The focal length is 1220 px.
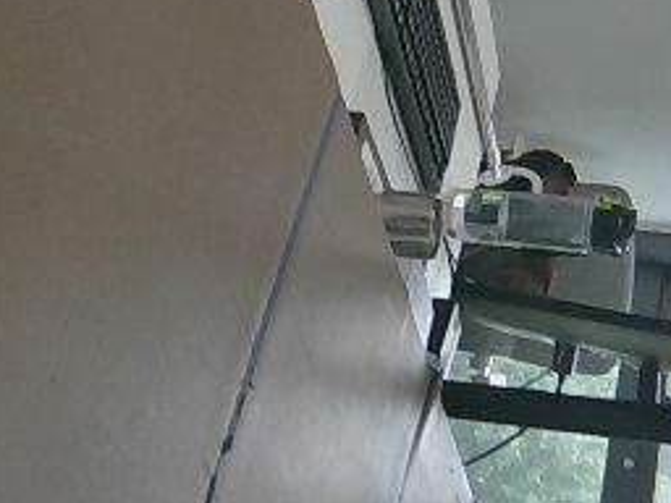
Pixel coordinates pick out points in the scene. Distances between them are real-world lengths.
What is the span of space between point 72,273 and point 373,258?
0.455 meters

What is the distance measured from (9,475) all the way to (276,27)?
1.098 feet

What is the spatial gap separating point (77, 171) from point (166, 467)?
18.5 cm

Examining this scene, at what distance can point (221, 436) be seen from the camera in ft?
2.271

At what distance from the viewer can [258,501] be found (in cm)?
76.1

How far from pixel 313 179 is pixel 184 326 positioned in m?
0.202

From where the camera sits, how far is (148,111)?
0.572m

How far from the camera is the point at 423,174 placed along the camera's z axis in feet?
4.621

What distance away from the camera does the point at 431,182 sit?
1.425 metres

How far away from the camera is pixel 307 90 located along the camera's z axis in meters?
0.776

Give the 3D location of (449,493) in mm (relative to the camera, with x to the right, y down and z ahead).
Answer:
(120, 256, 1290)

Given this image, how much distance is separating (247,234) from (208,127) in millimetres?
87

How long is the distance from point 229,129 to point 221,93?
24mm

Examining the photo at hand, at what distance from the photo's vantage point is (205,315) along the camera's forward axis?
0.657 meters

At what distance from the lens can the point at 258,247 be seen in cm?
72.2

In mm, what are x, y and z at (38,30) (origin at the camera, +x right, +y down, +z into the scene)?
(-117, -87, 477)

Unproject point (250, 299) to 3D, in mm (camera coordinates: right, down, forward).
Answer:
(-50, 29, 716)

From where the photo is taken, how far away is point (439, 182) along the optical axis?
147.2cm
